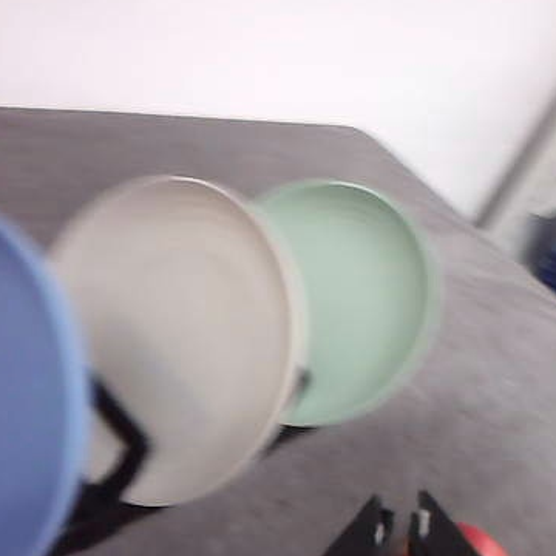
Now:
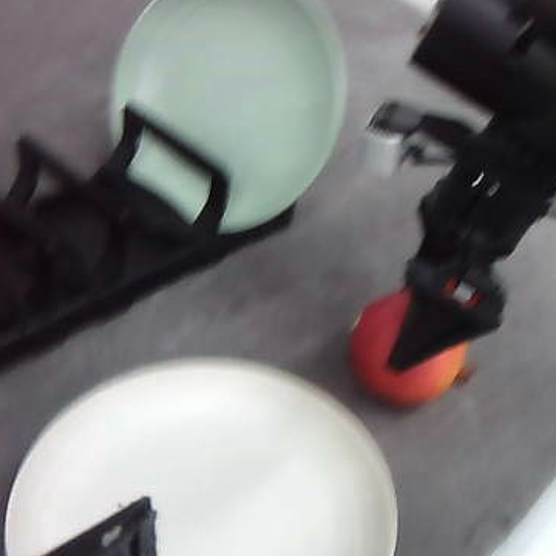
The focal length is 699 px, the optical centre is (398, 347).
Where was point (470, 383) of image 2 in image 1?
out of view
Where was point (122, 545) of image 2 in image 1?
on the gripper
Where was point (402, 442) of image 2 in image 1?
out of view
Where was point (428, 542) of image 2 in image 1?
out of view
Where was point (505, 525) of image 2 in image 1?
out of view
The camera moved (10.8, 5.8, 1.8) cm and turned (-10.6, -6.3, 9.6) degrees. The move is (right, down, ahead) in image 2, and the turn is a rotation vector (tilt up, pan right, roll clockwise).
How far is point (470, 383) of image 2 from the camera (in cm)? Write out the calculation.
Same point in image 1: out of view, so can't triangulate
Depth ≈ 54.3 cm
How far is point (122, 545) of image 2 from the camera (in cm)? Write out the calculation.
Same point in image 1: it moves with the camera, so can't triangulate
Depth ≈ 10.8 cm
